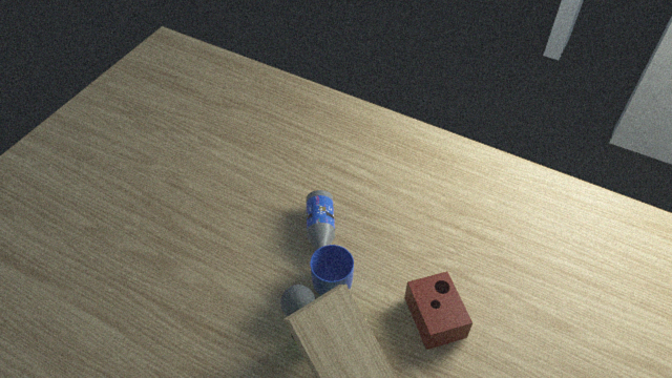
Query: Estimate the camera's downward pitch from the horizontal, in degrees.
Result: 51 deg
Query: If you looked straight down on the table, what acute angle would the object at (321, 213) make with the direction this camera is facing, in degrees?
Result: 3 deg
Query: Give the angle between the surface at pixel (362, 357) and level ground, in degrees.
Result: 34 deg
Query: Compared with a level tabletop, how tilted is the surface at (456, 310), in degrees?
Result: 0 deg
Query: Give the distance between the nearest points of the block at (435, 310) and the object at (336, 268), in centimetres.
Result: 10.6 centimeters
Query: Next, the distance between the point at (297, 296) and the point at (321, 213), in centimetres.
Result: 20.3 centimeters
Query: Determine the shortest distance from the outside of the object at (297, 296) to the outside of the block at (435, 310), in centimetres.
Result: 17.7 centimeters
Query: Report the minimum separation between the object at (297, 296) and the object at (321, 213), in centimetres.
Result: 8.1 centimeters
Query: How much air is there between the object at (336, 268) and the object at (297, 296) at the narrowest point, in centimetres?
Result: 1.8 centimeters
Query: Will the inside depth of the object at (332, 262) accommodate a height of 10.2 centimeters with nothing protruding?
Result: no
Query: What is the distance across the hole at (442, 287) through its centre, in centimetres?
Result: 3.0 centimeters
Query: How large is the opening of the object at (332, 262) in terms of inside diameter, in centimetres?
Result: 8.1 centimeters
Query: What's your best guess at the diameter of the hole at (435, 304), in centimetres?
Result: 1.9 centimeters
